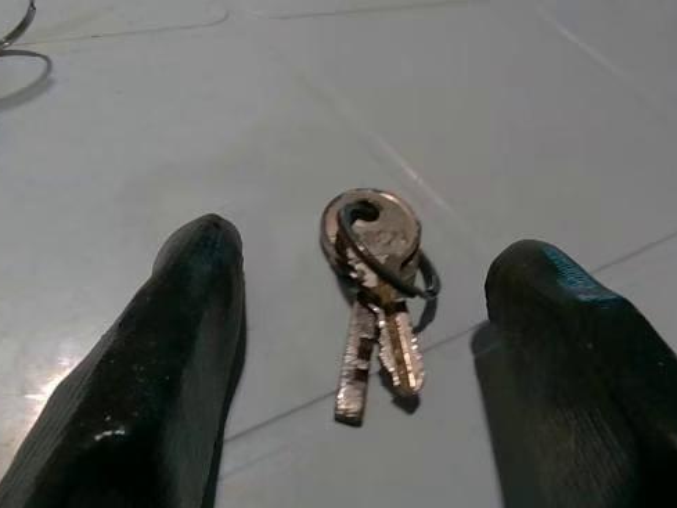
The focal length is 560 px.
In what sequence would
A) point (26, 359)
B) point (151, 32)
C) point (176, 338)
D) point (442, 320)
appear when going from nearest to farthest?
1. point (176, 338)
2. point (26, 359)
3. point (442, 320)
4. point (151, 32)

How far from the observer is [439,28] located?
186 millimetres

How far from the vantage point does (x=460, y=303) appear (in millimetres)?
121

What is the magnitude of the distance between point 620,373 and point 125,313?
63mm

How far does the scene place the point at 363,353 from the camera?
0.347 ft

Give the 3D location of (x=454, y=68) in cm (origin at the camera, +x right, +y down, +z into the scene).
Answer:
(3.6, -5.8, 17.4)

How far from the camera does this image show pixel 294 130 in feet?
0.46

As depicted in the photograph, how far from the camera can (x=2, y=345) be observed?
92 millimetres

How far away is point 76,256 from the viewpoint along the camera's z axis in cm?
10.6

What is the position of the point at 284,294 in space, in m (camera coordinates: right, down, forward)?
(-0.011, 0.008, 0.112)

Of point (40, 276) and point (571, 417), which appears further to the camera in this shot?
point (40, 276)

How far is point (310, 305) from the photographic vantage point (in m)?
0.11

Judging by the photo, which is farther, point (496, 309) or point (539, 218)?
point (539, 218)

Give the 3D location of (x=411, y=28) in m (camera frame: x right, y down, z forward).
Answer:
(0.024, -0.073, 0.181)

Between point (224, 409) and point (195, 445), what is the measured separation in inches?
0.93

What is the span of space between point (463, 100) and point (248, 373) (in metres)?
0.11

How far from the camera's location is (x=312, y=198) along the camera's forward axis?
0.13 meters

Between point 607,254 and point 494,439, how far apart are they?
0.06m

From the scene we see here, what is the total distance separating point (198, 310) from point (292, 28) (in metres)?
0.12

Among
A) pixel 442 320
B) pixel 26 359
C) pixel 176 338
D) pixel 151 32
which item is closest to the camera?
pixel 176 338

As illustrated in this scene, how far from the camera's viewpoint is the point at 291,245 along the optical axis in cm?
12.0

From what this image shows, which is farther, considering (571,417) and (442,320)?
(442,320)
